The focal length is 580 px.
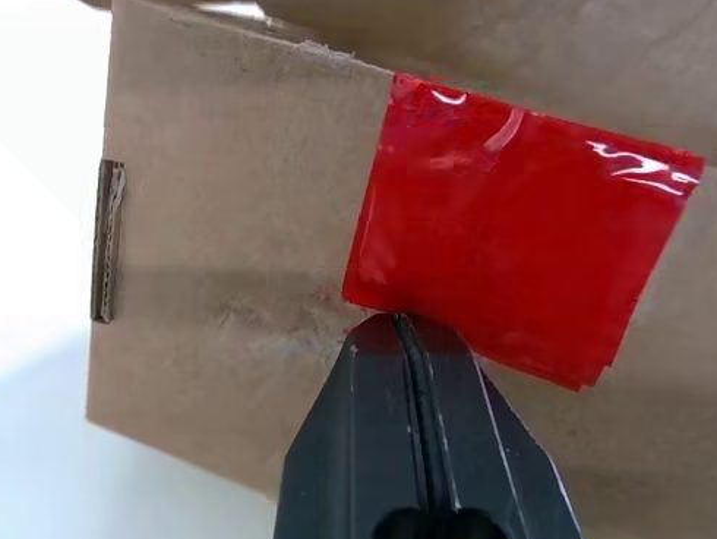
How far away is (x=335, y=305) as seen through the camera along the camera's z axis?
99 mm

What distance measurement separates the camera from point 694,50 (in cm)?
9.5

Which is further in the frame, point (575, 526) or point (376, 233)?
point (376, 233)

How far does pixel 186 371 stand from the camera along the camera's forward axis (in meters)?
0.110

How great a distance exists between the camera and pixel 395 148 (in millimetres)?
88

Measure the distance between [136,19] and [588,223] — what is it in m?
0.079

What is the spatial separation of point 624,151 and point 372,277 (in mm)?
42

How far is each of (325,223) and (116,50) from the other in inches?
1.82

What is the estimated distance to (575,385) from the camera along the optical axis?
0.090m

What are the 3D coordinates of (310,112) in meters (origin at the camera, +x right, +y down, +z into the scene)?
(-0.007, -0.025, 0.092)

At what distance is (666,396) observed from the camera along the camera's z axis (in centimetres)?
8.9

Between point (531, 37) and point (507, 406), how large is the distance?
6.5 centimetres

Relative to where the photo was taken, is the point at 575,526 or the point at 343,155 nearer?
the point at 575,526

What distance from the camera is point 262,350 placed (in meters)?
0.104

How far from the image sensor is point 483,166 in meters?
0.085

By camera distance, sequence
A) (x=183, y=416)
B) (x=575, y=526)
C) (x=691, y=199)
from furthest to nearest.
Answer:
(x=183, y=416) → (x=691, y=199) → (x=575, y=526)

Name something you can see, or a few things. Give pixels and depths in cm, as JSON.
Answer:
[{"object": "red tape", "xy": [514, 248], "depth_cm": 8.8}]

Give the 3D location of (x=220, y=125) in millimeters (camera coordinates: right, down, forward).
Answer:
(-23, -24, 96)
